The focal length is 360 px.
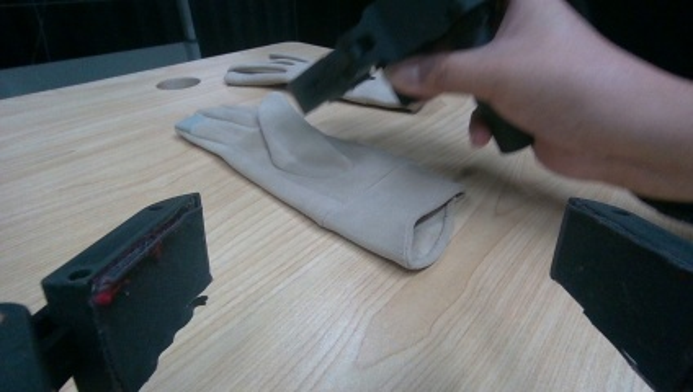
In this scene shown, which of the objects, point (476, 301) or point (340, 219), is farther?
point (340, 219)

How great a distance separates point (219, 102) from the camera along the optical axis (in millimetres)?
371

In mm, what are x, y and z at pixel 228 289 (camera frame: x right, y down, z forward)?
(-55, 44, 166)

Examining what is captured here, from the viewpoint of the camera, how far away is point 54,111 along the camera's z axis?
347 mm

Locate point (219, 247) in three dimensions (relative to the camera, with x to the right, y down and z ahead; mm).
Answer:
(-67, 28, 189)

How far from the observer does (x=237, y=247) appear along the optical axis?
0.622 ft

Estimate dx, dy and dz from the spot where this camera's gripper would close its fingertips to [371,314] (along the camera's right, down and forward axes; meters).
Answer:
(0.001, 0.046, 0.043)

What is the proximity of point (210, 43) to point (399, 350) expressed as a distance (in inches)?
39.39

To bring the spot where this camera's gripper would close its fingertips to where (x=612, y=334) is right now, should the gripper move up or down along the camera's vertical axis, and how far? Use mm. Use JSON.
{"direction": "down", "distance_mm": 23}

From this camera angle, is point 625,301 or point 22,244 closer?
point 625,301

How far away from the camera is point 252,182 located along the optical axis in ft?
0.802

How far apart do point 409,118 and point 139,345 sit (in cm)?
30.2

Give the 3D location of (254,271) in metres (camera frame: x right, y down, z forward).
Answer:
(-0.045, 0.038, 0.175)

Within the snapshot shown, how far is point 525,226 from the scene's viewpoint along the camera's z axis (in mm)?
206

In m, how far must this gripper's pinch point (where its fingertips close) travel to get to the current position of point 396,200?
0.115

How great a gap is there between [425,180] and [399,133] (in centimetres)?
7.8

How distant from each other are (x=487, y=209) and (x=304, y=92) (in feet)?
0.448

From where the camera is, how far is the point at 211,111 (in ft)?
0.990

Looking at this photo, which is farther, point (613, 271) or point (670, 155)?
point (670, 155)

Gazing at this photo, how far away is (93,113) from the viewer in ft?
1.133

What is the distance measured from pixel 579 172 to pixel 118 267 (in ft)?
0.692

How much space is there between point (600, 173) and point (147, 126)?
1.129 feet

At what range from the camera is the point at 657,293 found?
64 mm

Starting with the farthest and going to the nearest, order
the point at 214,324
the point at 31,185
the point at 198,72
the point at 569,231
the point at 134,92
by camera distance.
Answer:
the point at 198,72 > the point at 134,92 > the point at 31,185 > the point at 214,324 > the point at 569,231

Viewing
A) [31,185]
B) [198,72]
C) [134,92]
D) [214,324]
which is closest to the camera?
[214,324]

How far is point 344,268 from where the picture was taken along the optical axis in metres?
0.178

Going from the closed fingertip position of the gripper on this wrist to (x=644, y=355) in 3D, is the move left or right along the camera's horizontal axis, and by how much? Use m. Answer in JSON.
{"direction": "right", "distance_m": 0.047}
